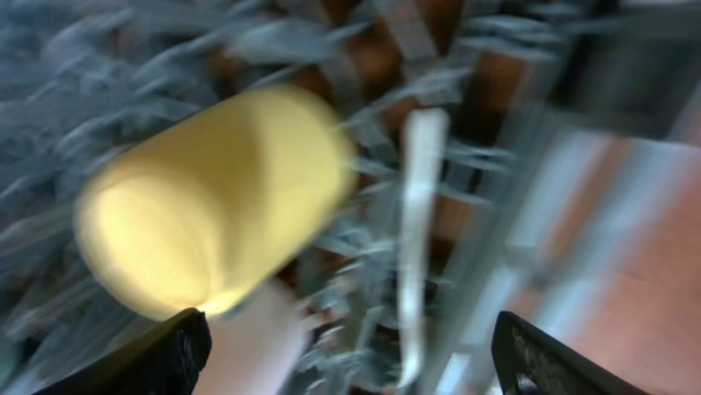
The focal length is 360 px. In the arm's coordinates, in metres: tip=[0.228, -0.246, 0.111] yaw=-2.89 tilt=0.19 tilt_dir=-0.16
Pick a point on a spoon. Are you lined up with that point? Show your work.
Spoon: pixel (422, 219)
Spot straight below the gripper: (381, 192)
Gap right in the picture ≈ 0.023 m
Gap up in the picture ≈ -0.015 m
Picture right, in the arm's axes = (cos(yaw), sin(yaw)) = (cos(-2.89), sin(-2.89)) = (-0.969, -0.249)
Picture up, in the arm's axes = (-sin(yaw), cos(yaw)) = (0.249, -0.969)
Move = gap right × picture right + gap up × picture up = 0.023 × (-0.969, -0.249) + (-0.015) × (0.249, -0.969) = (-0.026, 0.009) m
New position = tip + move = (0.228, -0.246) + (-0.026, 0.009) = (0.202, -0.237) m
Length of the move = √((-0.026)² + 0.009²) = 0.028 m
Lined up (within 0.02 m)? 0.028 ≥ 0.02, so no
